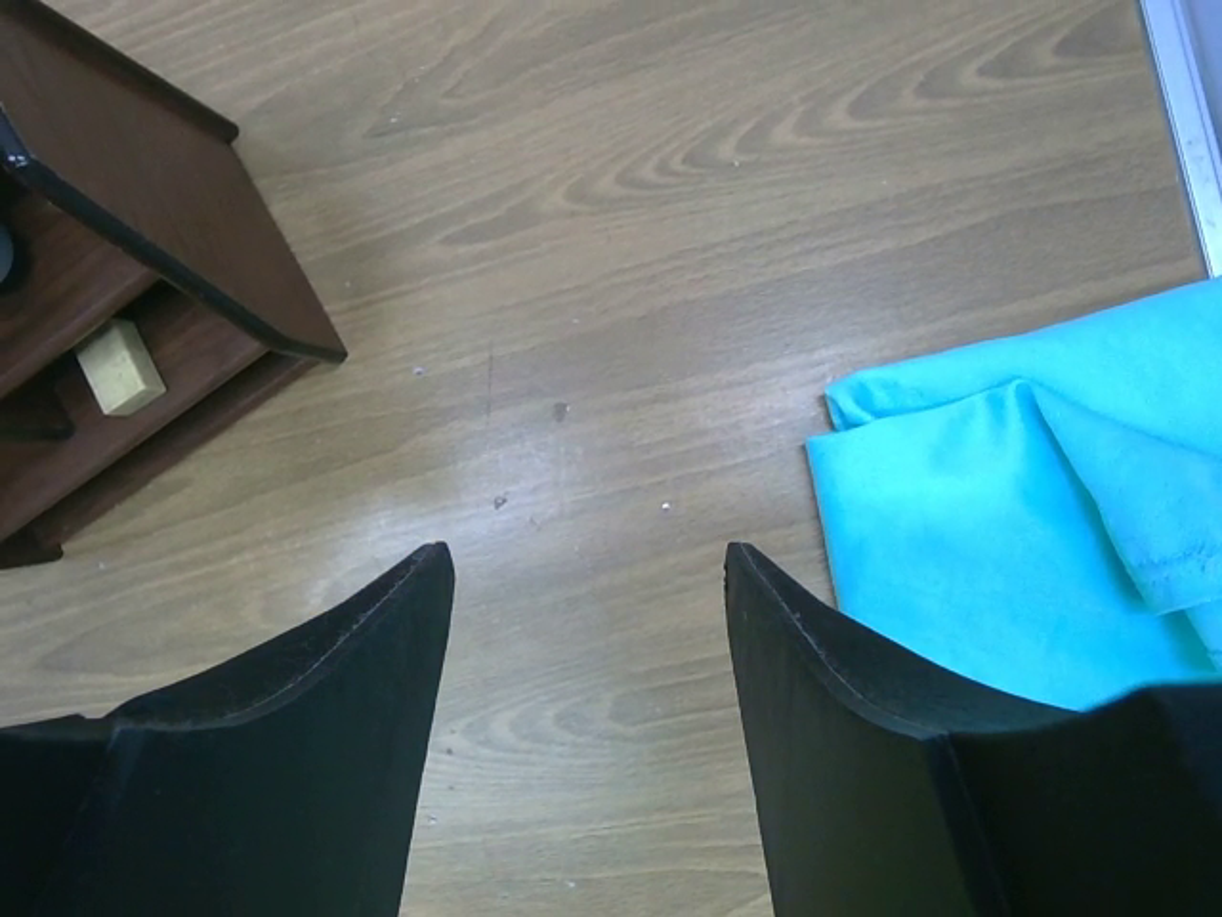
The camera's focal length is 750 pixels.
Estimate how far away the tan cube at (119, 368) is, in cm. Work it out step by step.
True span ≈ 2.5 cm
Endpoints: (87, 384), (149, 354)
Apparent span = √((149 − 87)² + (384 − 354)²) = 69 px
Distance from the camera = focal length × true span ÷ apparent span = 750 × 2.5 ÷ 69 = 27.2 cm
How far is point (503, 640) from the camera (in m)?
0.316
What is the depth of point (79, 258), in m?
0.259
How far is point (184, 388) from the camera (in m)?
0.299
